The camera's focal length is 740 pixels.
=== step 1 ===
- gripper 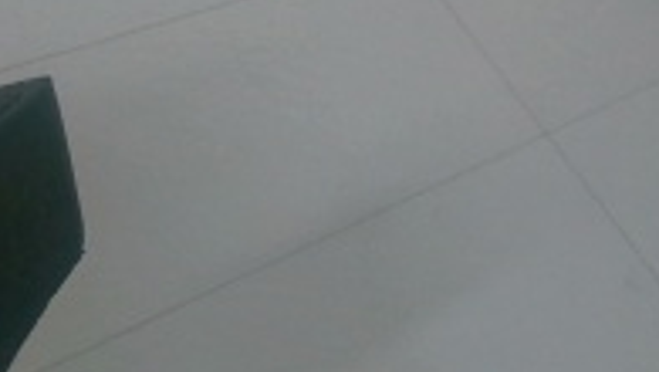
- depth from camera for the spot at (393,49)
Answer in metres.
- 0.258 m
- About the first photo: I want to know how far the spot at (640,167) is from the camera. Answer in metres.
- 0.247 m
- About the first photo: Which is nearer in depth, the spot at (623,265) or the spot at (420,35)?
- the spot at (623,265)
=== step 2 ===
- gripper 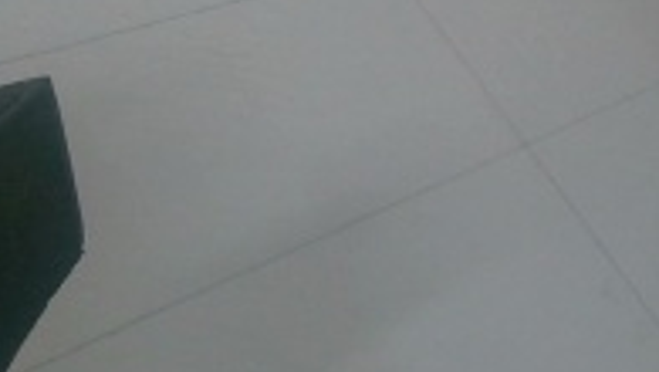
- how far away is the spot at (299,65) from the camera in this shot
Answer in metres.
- 0.252 m
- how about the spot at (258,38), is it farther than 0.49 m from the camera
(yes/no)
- no
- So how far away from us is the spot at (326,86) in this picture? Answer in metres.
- 0.249 m
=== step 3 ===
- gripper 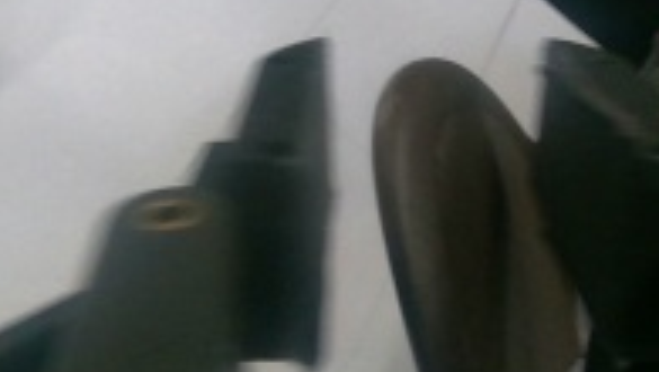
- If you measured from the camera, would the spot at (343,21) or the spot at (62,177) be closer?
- the spot at (62,177)
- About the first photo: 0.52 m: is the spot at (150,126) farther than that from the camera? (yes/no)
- no
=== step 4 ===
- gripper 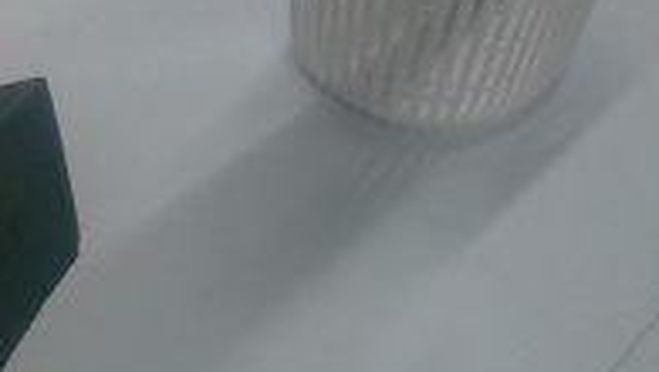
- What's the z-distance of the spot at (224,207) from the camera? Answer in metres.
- 0.252 m
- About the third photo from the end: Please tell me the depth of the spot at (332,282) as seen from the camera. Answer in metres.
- 0.214 m
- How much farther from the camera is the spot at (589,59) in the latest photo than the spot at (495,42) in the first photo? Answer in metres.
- 0.047 m
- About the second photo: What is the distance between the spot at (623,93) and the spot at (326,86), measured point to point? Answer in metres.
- 0.117 m
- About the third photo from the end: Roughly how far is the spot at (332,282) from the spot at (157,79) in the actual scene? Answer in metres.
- 0.087 m
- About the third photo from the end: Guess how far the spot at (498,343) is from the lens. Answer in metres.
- 0.213 m
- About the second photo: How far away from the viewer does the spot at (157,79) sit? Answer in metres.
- 0.238 m
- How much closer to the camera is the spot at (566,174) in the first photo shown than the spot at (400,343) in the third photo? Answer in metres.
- 0.053 m
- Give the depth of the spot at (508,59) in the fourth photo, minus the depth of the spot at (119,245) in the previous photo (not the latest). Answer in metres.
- 0.163 m
